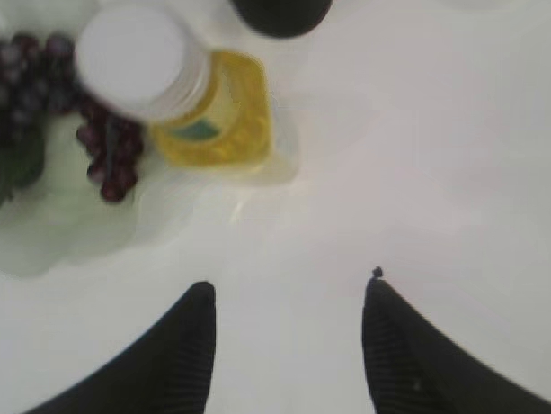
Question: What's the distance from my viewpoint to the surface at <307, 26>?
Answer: 32.7 centimeters

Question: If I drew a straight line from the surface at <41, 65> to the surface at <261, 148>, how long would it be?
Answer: 21.0 centimeters

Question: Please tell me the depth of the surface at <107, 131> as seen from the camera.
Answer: 32.0 centimeters

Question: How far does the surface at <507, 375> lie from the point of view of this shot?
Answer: 30.3 centimeters

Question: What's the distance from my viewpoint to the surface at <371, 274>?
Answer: 31.9 centimeters

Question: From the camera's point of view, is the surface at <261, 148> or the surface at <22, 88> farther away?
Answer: The surface at <22, 88>

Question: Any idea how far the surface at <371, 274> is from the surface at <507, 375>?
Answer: 11.0 centimeters

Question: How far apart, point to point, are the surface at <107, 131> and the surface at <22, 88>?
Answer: 6.4 centimeters

